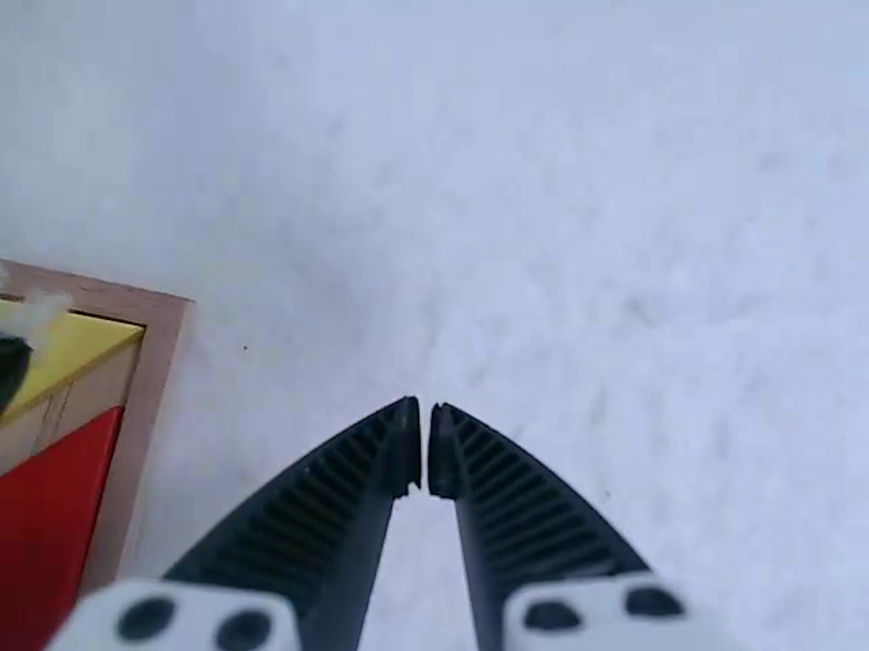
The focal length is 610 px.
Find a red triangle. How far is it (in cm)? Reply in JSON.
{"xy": [49, 495], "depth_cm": 16.5}
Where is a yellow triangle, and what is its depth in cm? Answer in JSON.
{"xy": [79, 339], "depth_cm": 17.3}
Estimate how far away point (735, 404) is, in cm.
18.5
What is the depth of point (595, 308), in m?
0.187
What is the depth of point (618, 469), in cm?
18.2
